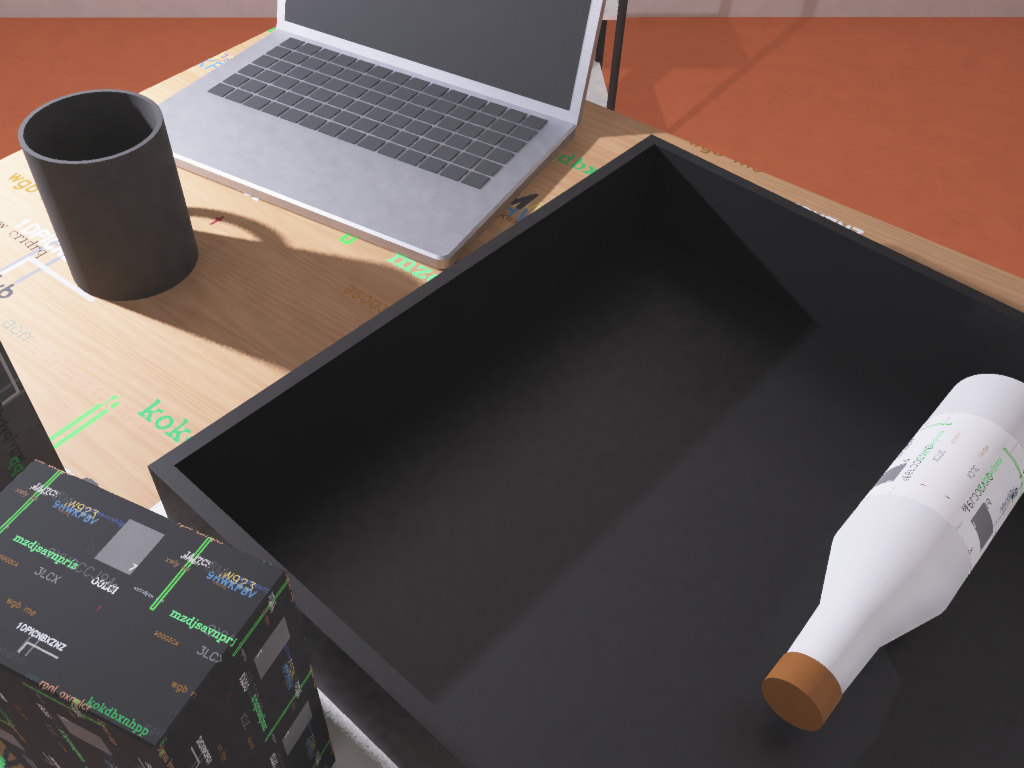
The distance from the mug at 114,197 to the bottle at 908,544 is 0.49 m.
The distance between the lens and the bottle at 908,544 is 0.45 m.
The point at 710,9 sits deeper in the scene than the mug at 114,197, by 2.18 m.
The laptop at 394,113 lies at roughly 0.78 m from the camera.
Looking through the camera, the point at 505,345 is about 0.61 m away.
